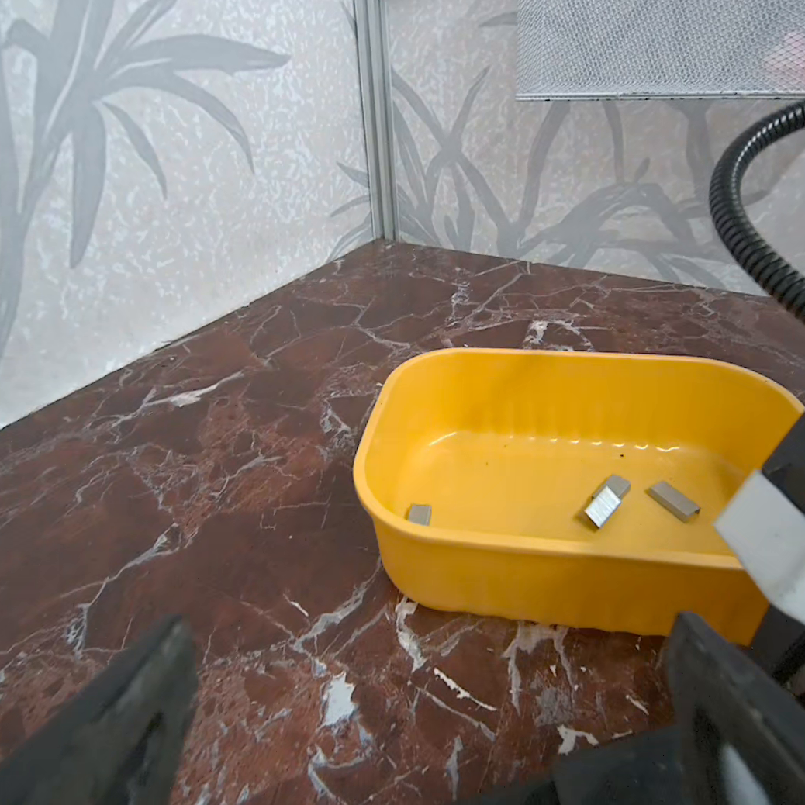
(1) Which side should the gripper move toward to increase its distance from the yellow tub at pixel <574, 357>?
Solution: left
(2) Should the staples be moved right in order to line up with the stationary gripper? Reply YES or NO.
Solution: NO.
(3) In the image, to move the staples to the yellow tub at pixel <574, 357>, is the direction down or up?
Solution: up
